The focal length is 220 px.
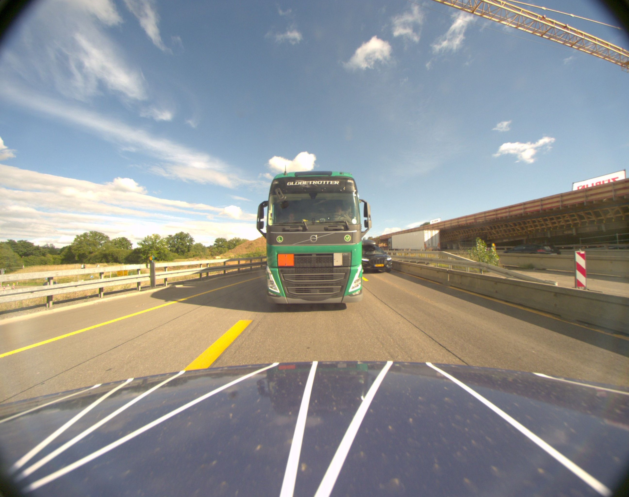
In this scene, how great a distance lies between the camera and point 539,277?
1003 centimetres

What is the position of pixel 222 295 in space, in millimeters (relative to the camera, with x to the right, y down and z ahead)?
(-3620, 1725, 8554)

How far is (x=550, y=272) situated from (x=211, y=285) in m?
17.7

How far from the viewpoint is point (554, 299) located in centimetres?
451

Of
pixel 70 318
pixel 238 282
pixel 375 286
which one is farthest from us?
pixel 238 282

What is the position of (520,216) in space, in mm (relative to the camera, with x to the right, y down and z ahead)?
(23405, -3910, 25301)

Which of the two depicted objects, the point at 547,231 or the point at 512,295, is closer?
the point at 512,295

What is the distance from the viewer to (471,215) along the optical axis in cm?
3276

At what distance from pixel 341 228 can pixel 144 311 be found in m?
6.32

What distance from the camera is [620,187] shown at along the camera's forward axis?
17071 mm

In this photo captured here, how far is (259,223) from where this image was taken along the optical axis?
563cm

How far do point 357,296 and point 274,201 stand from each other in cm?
322

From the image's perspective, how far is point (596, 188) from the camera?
60.5 feet

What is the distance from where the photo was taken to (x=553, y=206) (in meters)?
21.6

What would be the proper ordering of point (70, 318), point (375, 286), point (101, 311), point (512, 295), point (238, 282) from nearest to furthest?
point (512, 295)
point (70, 318)
point (101, 311)
point (375, 286)
point (238, 282)

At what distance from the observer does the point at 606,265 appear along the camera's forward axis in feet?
34.1

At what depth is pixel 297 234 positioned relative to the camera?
17.0 feet

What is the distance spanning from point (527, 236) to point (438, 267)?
21958 mm

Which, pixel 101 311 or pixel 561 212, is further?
pixel 561 212

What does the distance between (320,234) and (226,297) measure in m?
4.77

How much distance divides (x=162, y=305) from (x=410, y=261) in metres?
16.8

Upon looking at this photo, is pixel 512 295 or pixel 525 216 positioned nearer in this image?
pixel 512 295

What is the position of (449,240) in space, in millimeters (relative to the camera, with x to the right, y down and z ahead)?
(25364, -2011, 41962)
